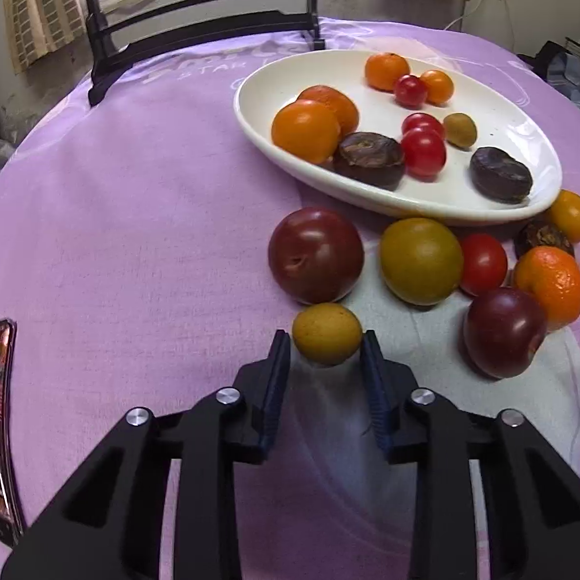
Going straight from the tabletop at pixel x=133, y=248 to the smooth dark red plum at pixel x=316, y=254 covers eleven centimetres.
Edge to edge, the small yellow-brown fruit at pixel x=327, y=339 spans three centimetres.
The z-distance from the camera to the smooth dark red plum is twelve centimetres.
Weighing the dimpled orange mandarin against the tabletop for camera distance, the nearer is the dimpled orange mandarin.
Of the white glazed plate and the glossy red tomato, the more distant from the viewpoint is the white glazed plate.
